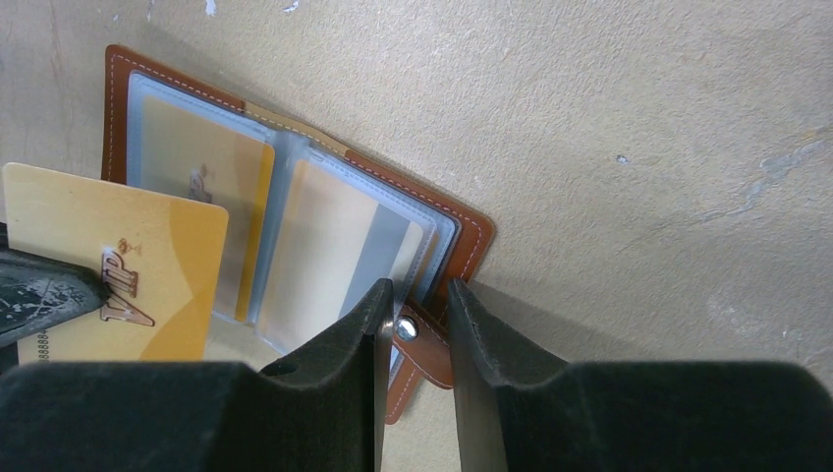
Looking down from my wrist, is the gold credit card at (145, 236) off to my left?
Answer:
Yep.
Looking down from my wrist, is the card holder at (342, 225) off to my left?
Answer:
Yep.
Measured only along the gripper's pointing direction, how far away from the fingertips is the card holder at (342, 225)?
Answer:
2.1 cm.
